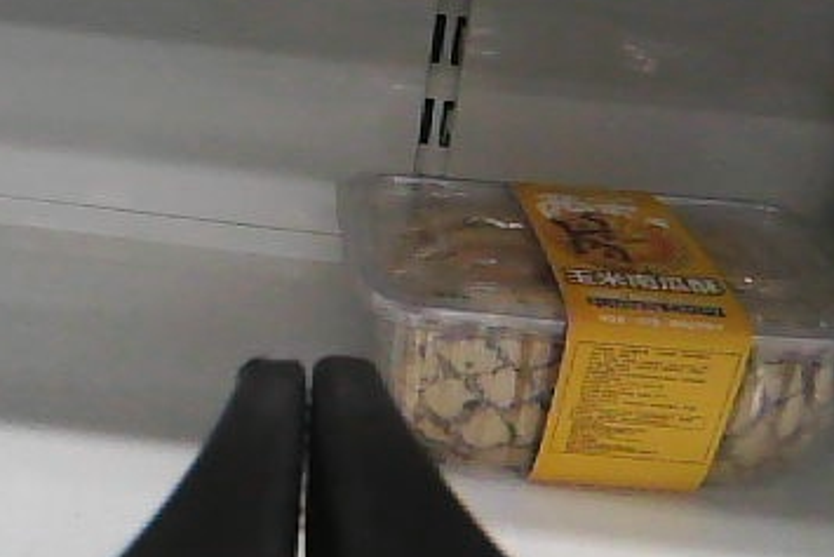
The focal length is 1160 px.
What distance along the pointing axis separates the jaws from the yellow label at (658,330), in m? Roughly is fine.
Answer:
Roughly 0.30 m.
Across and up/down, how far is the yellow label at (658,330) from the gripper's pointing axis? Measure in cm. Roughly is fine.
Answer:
You'd move 14 cm right and 16 cm down.
